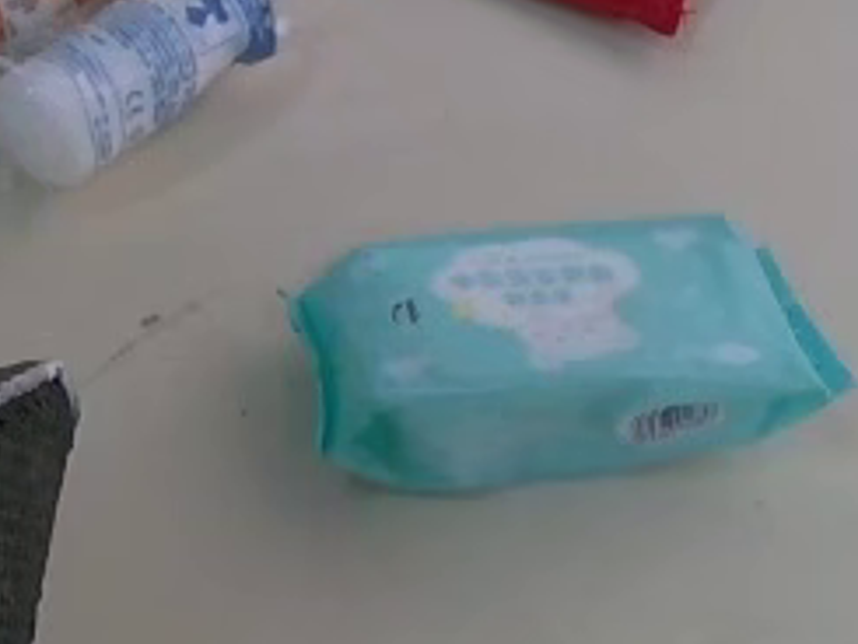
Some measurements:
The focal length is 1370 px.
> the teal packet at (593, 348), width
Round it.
The width across the teal packet at (593, 348) works out to 0.05 m.
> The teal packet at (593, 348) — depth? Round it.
The picture puts the teal packet at (593, 348) at a depth of 0.26 m.
